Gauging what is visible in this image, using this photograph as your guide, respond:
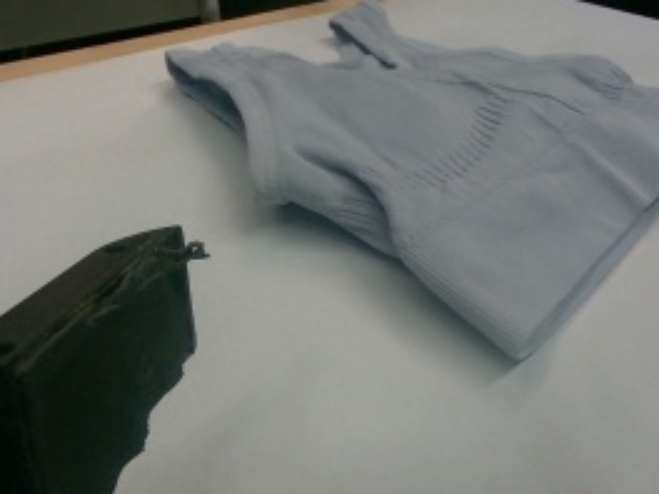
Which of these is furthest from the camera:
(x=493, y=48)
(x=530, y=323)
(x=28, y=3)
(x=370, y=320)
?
(x=28, y=3)

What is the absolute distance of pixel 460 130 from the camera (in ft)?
0.876

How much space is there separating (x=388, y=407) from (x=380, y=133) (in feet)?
0.457

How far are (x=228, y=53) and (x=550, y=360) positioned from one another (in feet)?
0.918

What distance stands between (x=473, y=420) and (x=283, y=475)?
0.061m

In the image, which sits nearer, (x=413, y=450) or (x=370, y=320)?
(x=413, y=450)

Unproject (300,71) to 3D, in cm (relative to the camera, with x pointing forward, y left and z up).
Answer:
(30.2, 1.5, 9.8)

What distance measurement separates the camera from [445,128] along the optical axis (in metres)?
0.267

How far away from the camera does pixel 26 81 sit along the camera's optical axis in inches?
16.12

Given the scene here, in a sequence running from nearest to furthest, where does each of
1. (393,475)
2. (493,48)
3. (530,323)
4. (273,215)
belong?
(393,475) → (530,323) → (273,215) → (493,48)

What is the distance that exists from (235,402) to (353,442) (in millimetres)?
41

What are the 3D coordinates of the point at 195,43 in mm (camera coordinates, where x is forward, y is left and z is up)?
(471, 111, 172)

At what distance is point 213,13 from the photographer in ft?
6.000

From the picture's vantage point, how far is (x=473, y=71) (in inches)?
14.91

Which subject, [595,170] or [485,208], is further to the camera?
[595,170]

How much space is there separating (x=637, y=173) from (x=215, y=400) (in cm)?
22.5

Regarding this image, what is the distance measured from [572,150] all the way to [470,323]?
0.420ft

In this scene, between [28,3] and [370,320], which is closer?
[370,320]

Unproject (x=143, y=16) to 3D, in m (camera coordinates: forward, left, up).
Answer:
(1.769, 0.574, 0.726)

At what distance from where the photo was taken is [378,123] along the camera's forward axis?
0.271m

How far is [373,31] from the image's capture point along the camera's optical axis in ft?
1.473

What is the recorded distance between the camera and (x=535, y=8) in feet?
1.950

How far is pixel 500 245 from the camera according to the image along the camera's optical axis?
0.699ft
